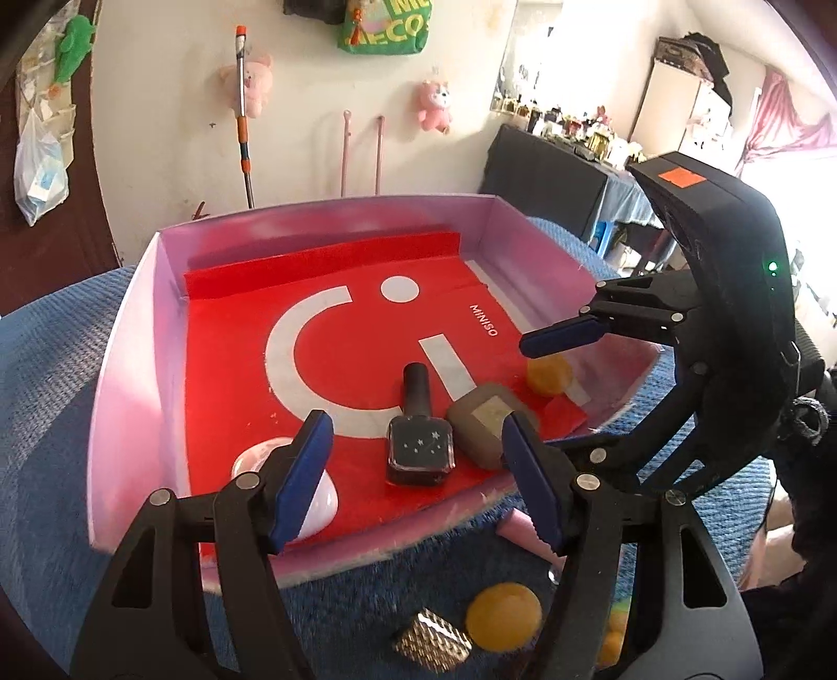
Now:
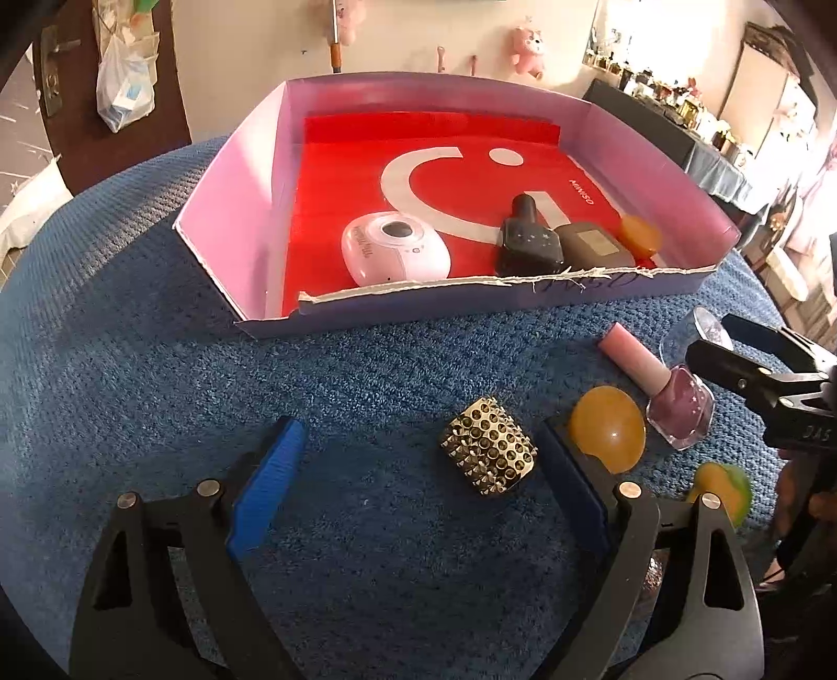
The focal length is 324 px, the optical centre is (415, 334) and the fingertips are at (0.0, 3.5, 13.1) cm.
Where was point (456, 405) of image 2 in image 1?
[366, 618]
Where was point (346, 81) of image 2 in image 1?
[225, 221]
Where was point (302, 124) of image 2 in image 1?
[183, 280]
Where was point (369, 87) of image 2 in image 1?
[250, 225]
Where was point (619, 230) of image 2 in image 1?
[523, 375]
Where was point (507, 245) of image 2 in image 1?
[393, 461]
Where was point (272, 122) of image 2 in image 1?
[147, 308]
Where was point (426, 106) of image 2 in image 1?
[312, 240]
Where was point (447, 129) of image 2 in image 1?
[336, 263]
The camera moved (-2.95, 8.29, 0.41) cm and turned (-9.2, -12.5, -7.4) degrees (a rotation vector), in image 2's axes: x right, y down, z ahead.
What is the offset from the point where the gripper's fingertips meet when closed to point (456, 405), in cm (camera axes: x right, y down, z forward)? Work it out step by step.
In image 1: (366, 618)
Lens distortion: too large to triangulate
Depth ≈ 12.7 cm
Right of the camera = (x − centre x) × depth ÷ focal length = (456 − 415) × 12.7 ÷ 324 = 1.6 cm
Down from the camera = (y − centre y) × depth ÷ focal length = (405 − 334) × 12.7 ÷ 324 = 2.8 cm
From the fingertips = (right, down, depth) − fingertips = (1.6, 2.8, 12.7) − (0.0, 3.5, 13.1) = (1.6, -0.7, -0.4) cm
If I closed now, would that point be between the fingertips? yes
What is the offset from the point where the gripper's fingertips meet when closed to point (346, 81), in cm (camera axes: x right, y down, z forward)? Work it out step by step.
In image 1: (225, 221)
Lens distortion: too large to triangulate
Depth ≈ 21.0 cm
Right of the camera ≈ -5.9 cm
Down from the camera ≈ -21.6 cm
From the fingertips = (right, down, depth) − fingertips = (-5.9, -21.6, 21.0) − (0.0, 3.5, 13.1) = (-5.9, -25.1, 7.9) cm
If I closed now, would that point be between the fingertips? no
